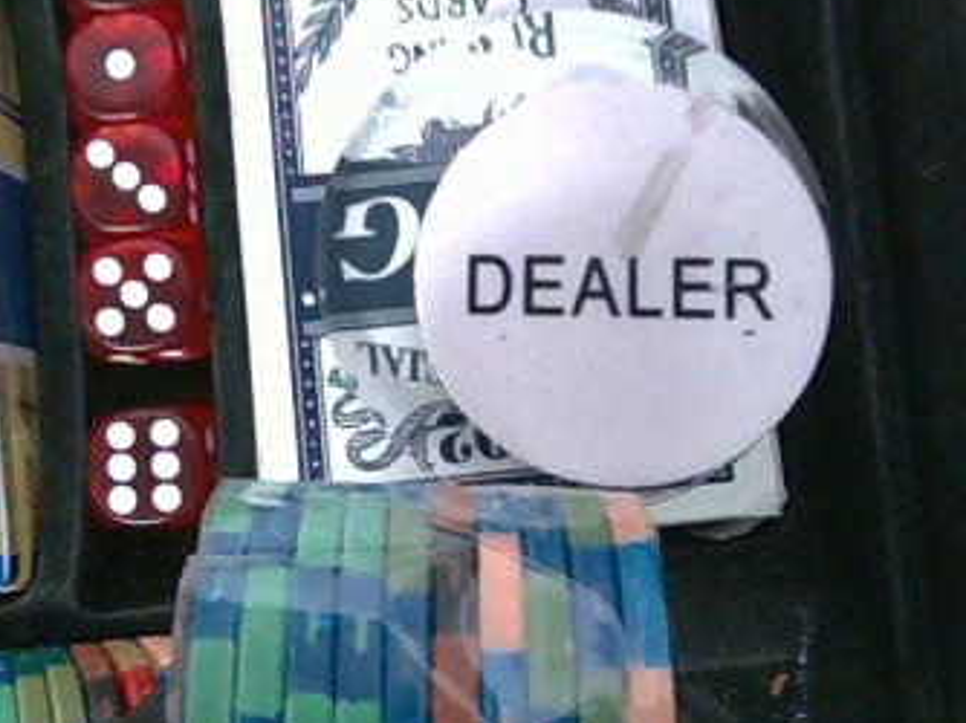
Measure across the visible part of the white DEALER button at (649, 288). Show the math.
Real span ~ 4.6 cm
Edge pixels: (422, 243), (824, 324)
Span in pixels = sqrt((824 - 422)**2 + (324 - 243)**2) = 410 px
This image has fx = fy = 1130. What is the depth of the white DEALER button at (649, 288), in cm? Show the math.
Distance from the camera = focal length * real span / span in pixels = 1130 * 4.6 / 410 = 12.7 cm
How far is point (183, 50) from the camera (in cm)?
15.8
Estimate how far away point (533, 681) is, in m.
0.080
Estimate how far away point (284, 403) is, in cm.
14.2
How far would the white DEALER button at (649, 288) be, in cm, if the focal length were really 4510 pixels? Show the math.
Distance from the camera = focal length * real span / span in pixels = 4510 * 4.6 / 410 = 50.6 cm
